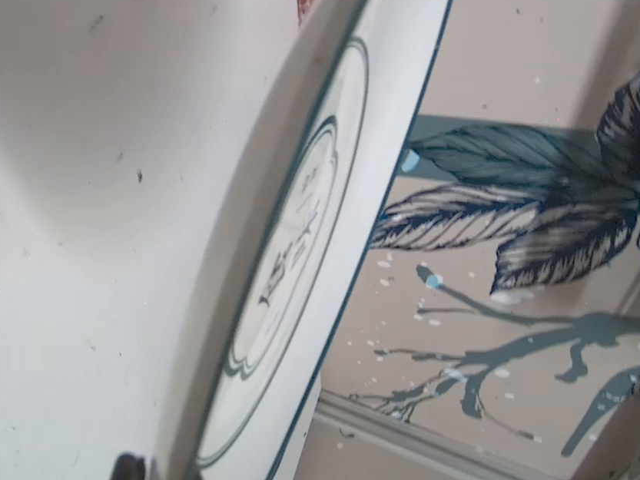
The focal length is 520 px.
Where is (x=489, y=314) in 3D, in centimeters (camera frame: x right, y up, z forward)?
(19.3, -8.1, 76.0)

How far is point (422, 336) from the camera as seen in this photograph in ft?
2.761

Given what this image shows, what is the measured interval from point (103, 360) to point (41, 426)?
49 mm

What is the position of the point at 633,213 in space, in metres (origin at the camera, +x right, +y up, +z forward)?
(0.267, 0.029, 0.589)

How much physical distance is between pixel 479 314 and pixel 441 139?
27.6 centimetres

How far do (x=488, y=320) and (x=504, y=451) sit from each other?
12.66 inches

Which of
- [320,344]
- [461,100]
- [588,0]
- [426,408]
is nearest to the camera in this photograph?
[320,344]

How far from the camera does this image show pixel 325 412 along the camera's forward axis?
1068mm

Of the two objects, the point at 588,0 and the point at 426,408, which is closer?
the point at 588,0

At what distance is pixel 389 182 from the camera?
0.214m

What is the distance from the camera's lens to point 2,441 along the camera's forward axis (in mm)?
200

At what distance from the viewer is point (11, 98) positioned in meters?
0.162

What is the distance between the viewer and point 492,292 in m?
0.728

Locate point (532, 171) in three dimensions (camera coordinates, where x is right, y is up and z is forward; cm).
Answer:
(18.7, 6.5, 57.7)

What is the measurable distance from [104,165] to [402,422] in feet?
2.985

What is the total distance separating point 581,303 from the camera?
702mm

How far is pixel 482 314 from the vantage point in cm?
76.5

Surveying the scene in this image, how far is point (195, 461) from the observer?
0.265 feet

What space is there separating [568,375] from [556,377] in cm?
1.6

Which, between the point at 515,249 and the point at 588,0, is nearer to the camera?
the point at 588,0

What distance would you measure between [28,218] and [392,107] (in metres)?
0.140

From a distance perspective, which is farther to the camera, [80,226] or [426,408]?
[426,408]

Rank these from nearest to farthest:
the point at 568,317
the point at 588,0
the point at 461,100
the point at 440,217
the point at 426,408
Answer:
the point at 588,0, the point at 461,100, the point at 440,217, the point at 568,317, the point at 426,408
